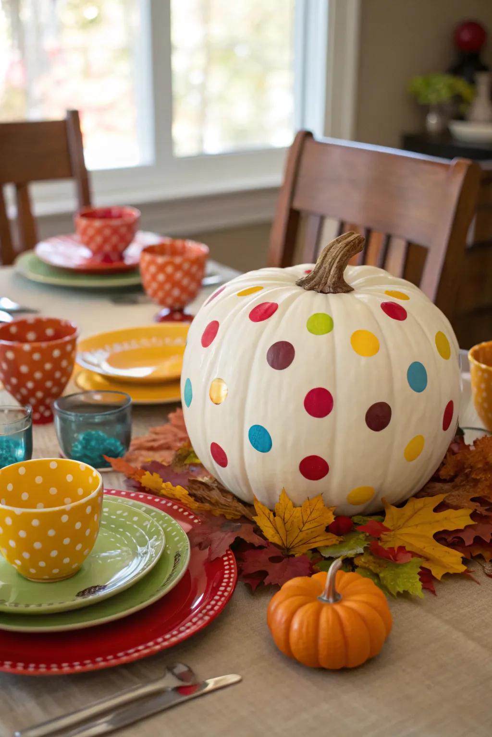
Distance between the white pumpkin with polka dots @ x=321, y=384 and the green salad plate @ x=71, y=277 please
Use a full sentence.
The distance from the white pumpkin with polka dots @ x=321, y=384 to the green salad plate @ x=71, y=277 is 0.95 m.
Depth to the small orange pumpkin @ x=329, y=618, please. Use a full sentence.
From where the picture was taken, the small orange pumpkin @ x=329, y=618 is about 1.25 m away.
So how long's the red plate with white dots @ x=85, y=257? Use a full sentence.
The length of the red plate with white dots @ x=85, y=257 is about 0.23 m.
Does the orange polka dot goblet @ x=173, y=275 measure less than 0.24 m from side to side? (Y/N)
Y
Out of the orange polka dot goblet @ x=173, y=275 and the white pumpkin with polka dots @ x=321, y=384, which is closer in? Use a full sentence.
Between the white pumpkin with polka dots @ x=321, y=384 and the orange polka dot goblet @ x=173, y=275, the nearer to the camera turns out to be the white pumpkin with polka dots.
